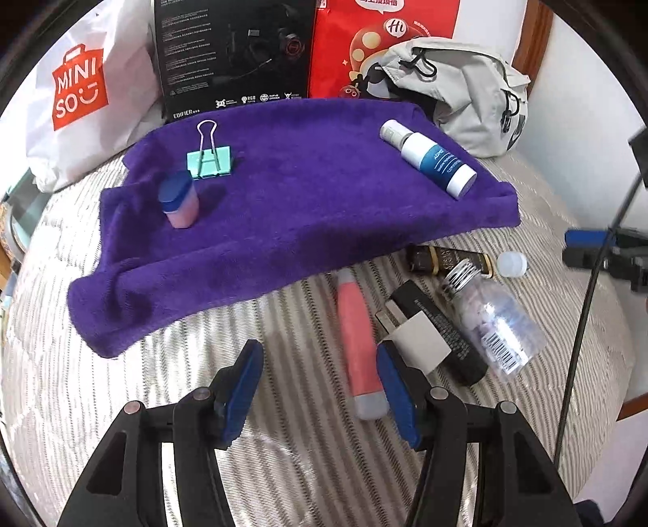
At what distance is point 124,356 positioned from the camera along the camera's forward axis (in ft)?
0.382

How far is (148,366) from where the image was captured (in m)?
0.116

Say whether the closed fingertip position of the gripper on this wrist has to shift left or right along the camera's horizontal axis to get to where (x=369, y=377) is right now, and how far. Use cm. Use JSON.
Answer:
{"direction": "right", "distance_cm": 2.5}

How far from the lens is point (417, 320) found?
0.121 meters

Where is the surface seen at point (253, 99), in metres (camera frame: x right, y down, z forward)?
(-0.095, -0.261, 0.278)

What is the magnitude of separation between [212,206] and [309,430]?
169 mm

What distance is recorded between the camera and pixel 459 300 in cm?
13.5

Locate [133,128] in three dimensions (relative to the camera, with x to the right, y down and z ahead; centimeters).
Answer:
(-24.8, -20.3, 21.2)

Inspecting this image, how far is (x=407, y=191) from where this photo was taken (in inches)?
8.07

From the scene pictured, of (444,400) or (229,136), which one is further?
(229,136)

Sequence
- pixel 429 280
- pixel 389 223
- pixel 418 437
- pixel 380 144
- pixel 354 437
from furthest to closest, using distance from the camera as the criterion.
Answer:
pixel 380 144, pixel 429 280, pixel 389 223, pixel 354 437, pixel 418 437

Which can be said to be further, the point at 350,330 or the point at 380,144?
the point at 380,144

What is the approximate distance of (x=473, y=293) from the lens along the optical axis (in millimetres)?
130

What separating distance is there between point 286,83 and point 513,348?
395 millimetres

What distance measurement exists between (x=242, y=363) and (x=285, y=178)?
0.525 feet

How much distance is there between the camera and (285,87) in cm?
27.6

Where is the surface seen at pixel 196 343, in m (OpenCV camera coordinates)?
(-0.071, 0.036, 0.128)

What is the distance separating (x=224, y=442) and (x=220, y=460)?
0.190 ft

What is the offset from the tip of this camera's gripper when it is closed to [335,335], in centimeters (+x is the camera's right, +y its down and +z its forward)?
(0.9, -0.4, 0.9)

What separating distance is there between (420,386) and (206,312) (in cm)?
12.2

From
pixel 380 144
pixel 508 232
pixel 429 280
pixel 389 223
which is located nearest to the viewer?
pixel 389 223

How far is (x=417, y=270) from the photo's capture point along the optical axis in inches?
6.34

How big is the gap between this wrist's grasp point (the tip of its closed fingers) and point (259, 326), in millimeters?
36

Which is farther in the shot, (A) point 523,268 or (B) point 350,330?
(A) point 523,268

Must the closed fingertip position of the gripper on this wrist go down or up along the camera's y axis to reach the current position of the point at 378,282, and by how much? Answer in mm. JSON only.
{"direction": "up", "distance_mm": 34}

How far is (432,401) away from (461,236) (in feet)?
0.556

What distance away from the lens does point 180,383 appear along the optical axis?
115 mm
